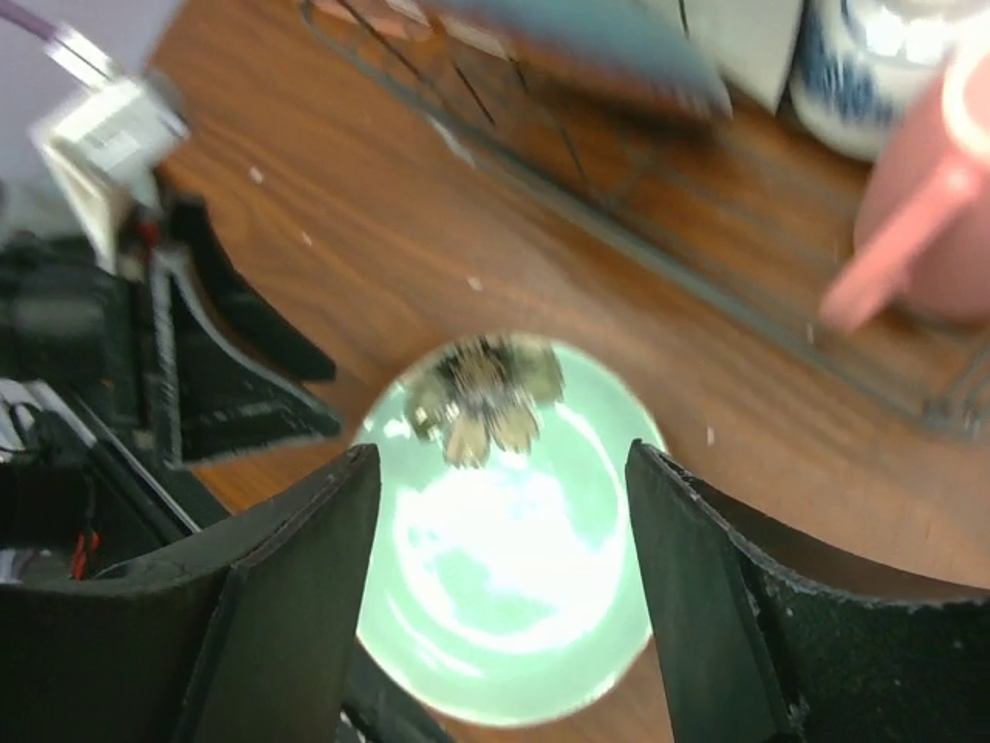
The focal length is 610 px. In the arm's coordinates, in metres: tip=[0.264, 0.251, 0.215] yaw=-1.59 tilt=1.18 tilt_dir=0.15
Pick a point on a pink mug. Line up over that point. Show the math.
Pink mug: pixel (922, 220)
Going straight down, the gripper lands at: (646, 507)
Error right in the picture ≈ 0.119 m
Error up in the picture ≈ 0.086 m
Picture right, in the arm's axes = (cos(yaw), sin(yaw)) = (cos(-1.59), sin(-1.59)) = (-0.019, -1.000)
Picture up, in the arm's axes = (-sin(yaw), cos(yaw)) = (1.000, -0.019)
Move = error right × picture right + error up × picture up = 0.119 × (-0.019, -1.000) + 0.086 × (1.000, -0.019) = (0.084, -0.121) m
Target = tip + move = (0.264, 0.251) + (0.084, -0.121) = (0.348, 0.130) m
Distance to move = √(0.084² + (-0.121)²) = 0.147 m
Lined up before the move (within 0.02 m)? 0.147 ≥ 0.02, so no
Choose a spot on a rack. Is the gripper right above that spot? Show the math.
Rack: pixel (761, 262)
Going straight down, the gripper lands at: (646, 507)
Error right in the picture ≈ 0.072 m
Error up in the picture ≈ 0.128 m
Picture right, in the arm's axes = (cos(yaw), sin(yaw)) = (cos(-1.59), sin(-1.59)) = (-0.019, -1.000)
Picture up, in the arm's axes = (-sin(yaw), cos(yaw)) = (1.000, -0.019)
Move = error right × picture right + error up × picture up = 0.072 × (-0.019, -1.000) + 0.128 × (1.000, -0.019) = (0.127, -0.074) m
Target = tip + move = (0.264, 0.251) + (0.127, -0.074) = (0.391, 0.177) m
Distance to move = √(0.127² + (-0.074)²) = 0.147 m
Lined up (within 0.02 m)? 0.147 ≥ 0.02, so no
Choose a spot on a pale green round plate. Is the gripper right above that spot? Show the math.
Pale green round plate: pixel (503, 610)
Going straight down, the gripper lands at: (646, 507)
Error right in the picture ≈ -0.077 m
Error up in the picture ≈ -0.053 m
Picture right, in the arm's axes = (cos(yaw), sin(yaw)) = (cos(-1.59), sin(-1.59)) = (-0.019, -1.000)
Picture up, in the arm's axes = (-sin(yaw), cos(yaw)) = (1.000, -0.019)
Move = error right × picture right + error up × picture up = -0.077 × (-0.019, -1.000) + (-0.053) × (1.000, -0.019) = (-0.052, 0.078) m
Target = tip + move = (0.264, 0.251) + (-0.052, 0.078) = (0.212, 0.329) m
Distance to move = √((-0.052)² + 0.078²) = 0.094 m
Lined up (within 0.02 m)? 0.094 ≥ 0.02, so no
